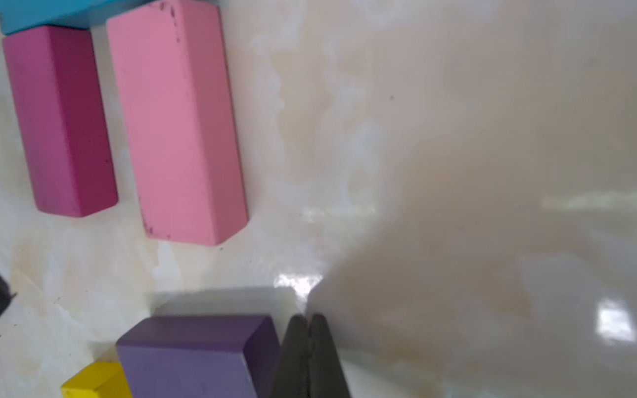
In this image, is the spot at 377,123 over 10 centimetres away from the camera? No
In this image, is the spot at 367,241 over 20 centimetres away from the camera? No
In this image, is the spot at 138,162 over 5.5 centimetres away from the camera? Yes
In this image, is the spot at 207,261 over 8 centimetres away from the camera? Yes
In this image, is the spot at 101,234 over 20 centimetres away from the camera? No
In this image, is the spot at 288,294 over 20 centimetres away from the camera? No
